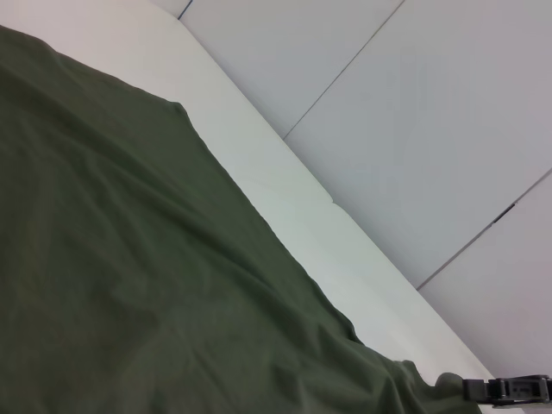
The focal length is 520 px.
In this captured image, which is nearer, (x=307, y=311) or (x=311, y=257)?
(x=307, y=311)

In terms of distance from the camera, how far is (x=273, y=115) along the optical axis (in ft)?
3.500

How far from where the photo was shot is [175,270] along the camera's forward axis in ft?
1.293

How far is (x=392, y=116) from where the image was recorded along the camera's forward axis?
0.940 metres

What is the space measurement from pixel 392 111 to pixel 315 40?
21.6 cm

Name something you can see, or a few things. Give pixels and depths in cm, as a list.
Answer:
- cloth (129, 259): 36.4 cm

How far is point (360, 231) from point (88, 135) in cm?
56.5

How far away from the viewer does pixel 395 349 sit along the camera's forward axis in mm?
595

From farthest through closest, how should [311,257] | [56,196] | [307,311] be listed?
[311,257]
[307,311]
[56,196]

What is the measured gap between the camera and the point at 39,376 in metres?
0.244

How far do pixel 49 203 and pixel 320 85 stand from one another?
2.443 feet

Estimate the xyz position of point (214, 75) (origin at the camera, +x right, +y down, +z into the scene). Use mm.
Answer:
(-108, -261, 1015)

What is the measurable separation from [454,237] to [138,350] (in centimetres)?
69.7

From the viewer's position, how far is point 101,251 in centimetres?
34.9

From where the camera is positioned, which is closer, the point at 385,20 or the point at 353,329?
the point at 353,329

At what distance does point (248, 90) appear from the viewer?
1099 mm

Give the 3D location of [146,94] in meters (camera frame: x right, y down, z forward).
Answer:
(-0.149, -0.140, 0.634)

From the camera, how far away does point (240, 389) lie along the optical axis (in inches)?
13.43
